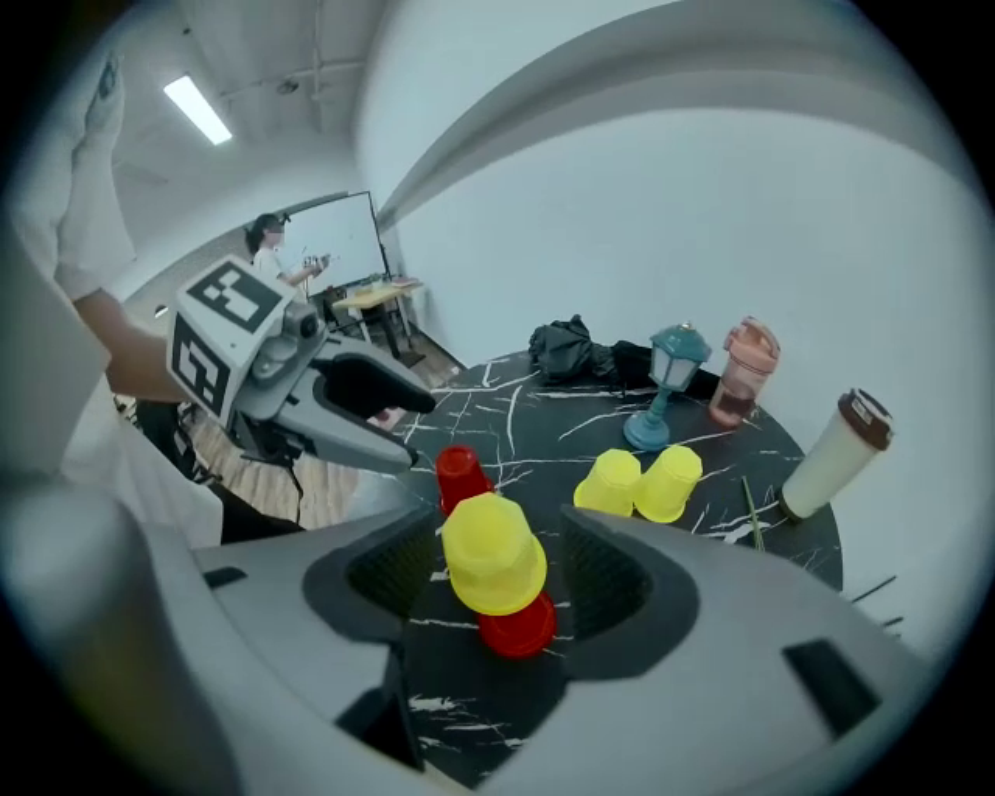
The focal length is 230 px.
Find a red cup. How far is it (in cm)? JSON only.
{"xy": [460, 476], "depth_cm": 23.6}
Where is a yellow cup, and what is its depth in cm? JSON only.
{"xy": [495, 560], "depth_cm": 8.2}
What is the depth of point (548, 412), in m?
0.415
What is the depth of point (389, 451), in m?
0.145
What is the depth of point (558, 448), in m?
0.347
